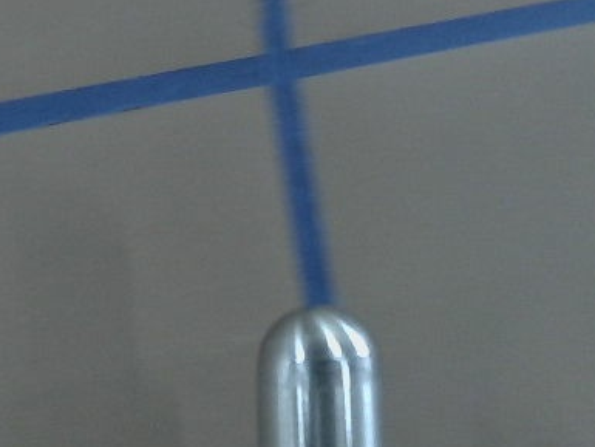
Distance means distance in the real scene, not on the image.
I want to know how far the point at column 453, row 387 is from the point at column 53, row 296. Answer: 11.8 cm
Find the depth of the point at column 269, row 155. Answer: 20.9 cm
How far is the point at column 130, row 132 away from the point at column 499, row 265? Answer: 11.6 cm
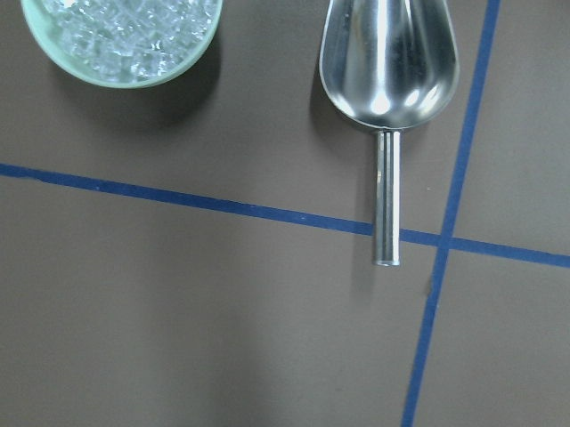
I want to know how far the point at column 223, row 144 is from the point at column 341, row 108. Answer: 10.2 cm
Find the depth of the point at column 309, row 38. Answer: 32.8 cm
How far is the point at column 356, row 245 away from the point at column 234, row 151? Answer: 12.6 cm
